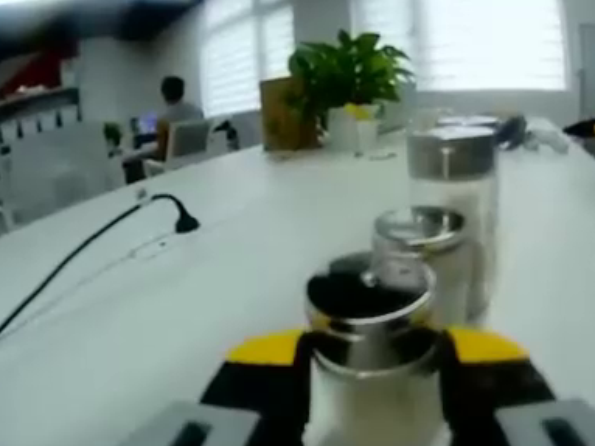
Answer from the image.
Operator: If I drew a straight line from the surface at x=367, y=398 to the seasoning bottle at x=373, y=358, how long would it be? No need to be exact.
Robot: 21 millimeters.
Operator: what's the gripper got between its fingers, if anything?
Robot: It's got a small clear jar with a shiny metallic lid between its fingers.
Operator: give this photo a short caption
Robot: robot gripper at a jar on a white office table
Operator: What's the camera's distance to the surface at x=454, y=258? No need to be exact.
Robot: 126 millimeters.
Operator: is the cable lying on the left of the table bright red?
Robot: no, that cable is black.
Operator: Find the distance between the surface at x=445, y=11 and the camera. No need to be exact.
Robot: 1860 millimeters.
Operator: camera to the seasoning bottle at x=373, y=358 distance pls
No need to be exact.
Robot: 87 millimeters.
